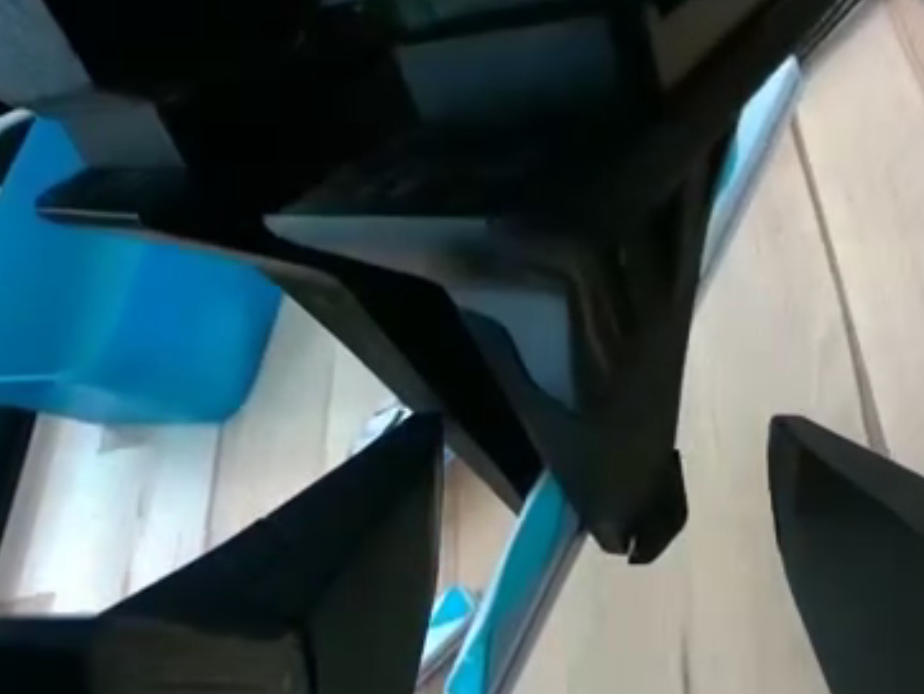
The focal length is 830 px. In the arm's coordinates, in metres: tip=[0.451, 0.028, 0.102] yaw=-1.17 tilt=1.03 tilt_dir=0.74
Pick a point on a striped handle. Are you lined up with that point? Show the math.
Striped handle: pixel (532, 565)
Where the gripper would land if lowered vertically: (609, 447)
Offset right in the image ≈ -0.012 m
Offset up in the image ≈ -0.013 m
Image right, in the arm's axes = (cos(yaw), sin(yaw)) = (cos(-1.17), sin(-1.17)) = (0.390, -0.921)
Image up, in the arm's axes = (-sin(yaw), cos(yaw)) = (0.921, 0.390)
Move = offset right * image right + offset up * image up = -0.012 * (0.390, -0.921) + (-0.013) * (0.921, 0.390) = (-0.017, 0.006) m
New position = tip + move = (0.451, 0.028) + (-0.017, 0.006) = (0.434, 0.034) m
Distance to move = sqrt((-0.017)^2 + 0.006^2) = 0.018 m
Lined up (within 0.02 m)? 0.018 < 0.02, so yes
